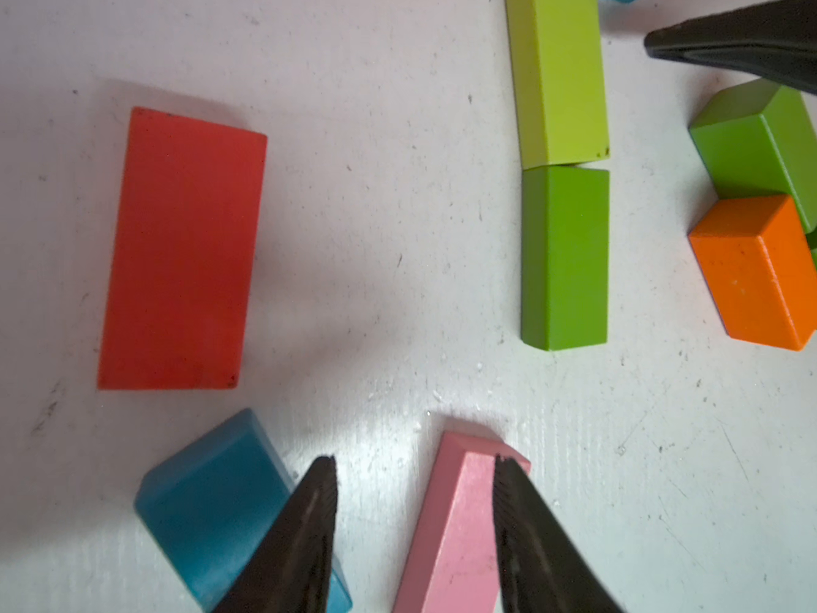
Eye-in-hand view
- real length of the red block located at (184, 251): 60 millimeters
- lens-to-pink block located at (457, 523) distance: 129 millimeters
